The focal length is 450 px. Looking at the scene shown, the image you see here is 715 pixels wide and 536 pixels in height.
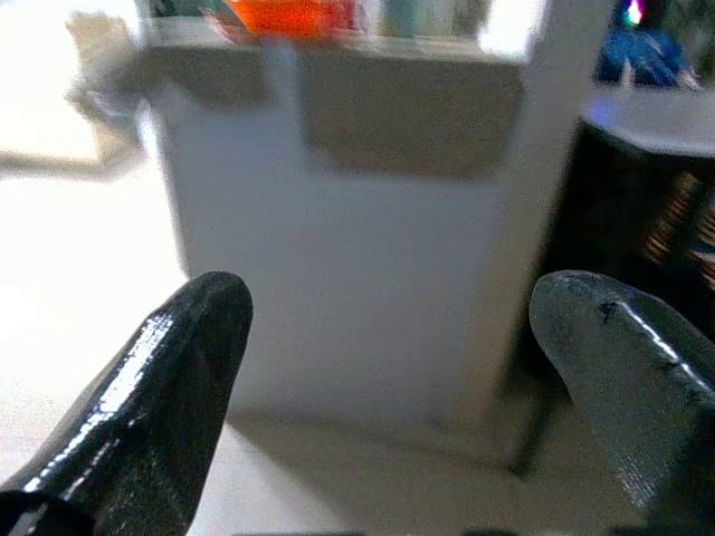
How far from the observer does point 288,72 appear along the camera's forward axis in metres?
0.66

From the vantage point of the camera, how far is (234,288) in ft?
0.30

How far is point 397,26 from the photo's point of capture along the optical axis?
73.2 centimetres

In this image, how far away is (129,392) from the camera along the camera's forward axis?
0.197ft

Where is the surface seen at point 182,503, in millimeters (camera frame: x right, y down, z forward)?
(-27, 37, 69)

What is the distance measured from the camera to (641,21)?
109.3 centimetres

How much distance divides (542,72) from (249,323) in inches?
26.89

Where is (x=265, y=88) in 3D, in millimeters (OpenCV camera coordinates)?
(-136, -255, 666)

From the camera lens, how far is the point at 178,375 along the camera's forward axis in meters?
0.07

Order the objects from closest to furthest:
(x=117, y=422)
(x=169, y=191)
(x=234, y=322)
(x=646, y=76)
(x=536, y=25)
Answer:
(x=117, y=422) < (x=234, y=322) < (x=536, y=25) < (x=169, y=191) < (x=646, y=76)

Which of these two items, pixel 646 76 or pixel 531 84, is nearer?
pixel 531 84

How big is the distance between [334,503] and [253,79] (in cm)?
75.1

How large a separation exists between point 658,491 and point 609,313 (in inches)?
1.10

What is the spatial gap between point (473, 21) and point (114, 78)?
0.71 m

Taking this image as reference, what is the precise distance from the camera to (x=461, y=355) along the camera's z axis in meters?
0.93

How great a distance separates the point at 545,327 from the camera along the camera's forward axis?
100 millimetres

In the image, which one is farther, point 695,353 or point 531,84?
point 531,84

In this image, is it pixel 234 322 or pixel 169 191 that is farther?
pixel 169 191

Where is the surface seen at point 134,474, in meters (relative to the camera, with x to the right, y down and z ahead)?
(-0.028, 0.026, 0.056)

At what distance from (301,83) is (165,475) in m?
0.67

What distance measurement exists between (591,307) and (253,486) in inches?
36.21

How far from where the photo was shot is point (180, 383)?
66 mm

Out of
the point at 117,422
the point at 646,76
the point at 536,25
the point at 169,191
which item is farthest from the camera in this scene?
the point at 646,76
